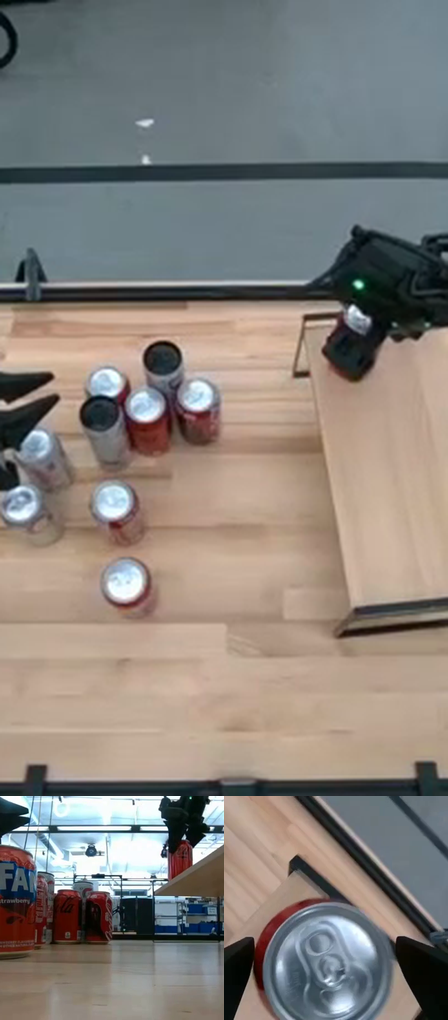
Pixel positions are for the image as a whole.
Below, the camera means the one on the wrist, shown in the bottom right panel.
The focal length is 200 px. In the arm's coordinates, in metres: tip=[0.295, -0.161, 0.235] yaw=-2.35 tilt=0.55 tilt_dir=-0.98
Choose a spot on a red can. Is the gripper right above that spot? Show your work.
Red can: at (325, 961)
Spot straight below the gripper: (327, 944)
Offset right in the picture ~ -0.003 m
Offset up in the picture ~ -0.008 m
Picture right, in the arm's axes = (cos(yaw), sin(yaw)) = (cos(-2.35), sin(-2.35)) = (-0.703, -0.711)
Picture up, in the arm's axes = (-sin(yaw), cos(yaw)) = (0.711, -0.703)
Move = offset right * picture right + offset up * picture up = -0.003 * (-0.703, -0.711) + (-0.008) * (0.711, -0.703) = (-0.004, 0.008) m
Goal = tip + move = (0.295, -0.161) + (-0.004, 0.008) = (0.291, -0.153) m
Distance to move = sqrt((-0.004)**2 + 0.008**2) = 0.009 m
Lined up (within 0.02 m)? 0.009 < 0.02, so yes
